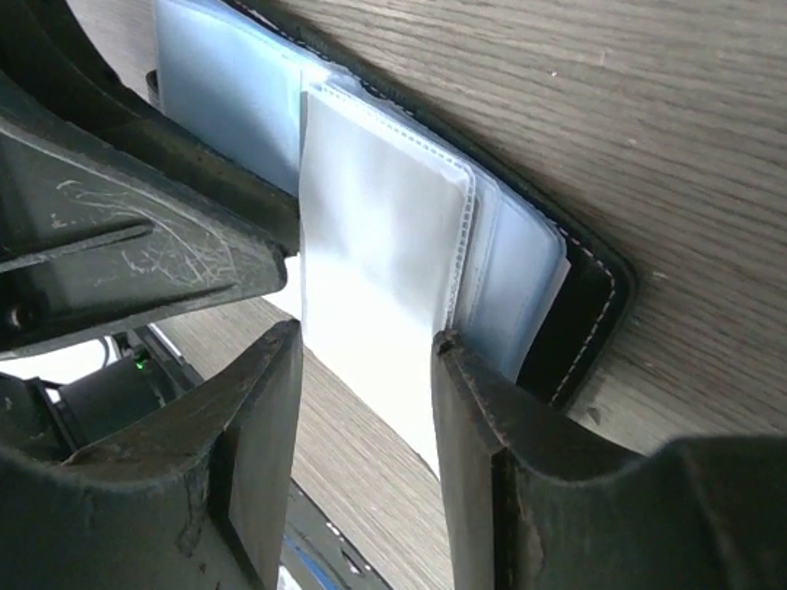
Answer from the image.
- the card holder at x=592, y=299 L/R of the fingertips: right
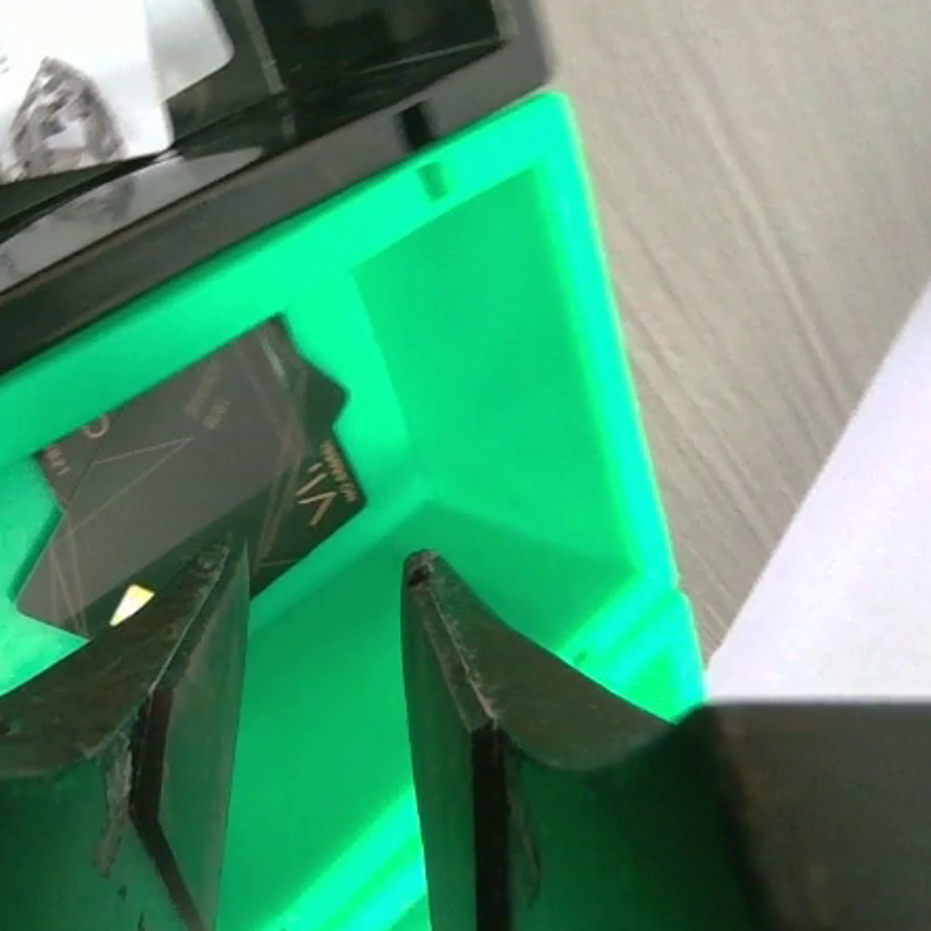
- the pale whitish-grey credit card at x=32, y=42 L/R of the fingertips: left
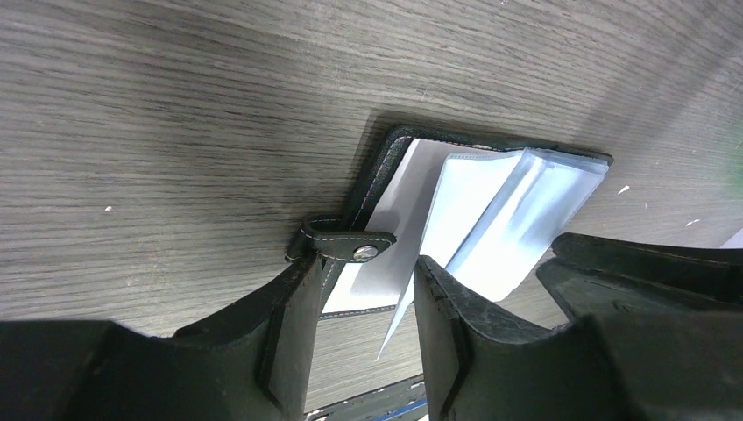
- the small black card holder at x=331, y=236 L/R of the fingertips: left
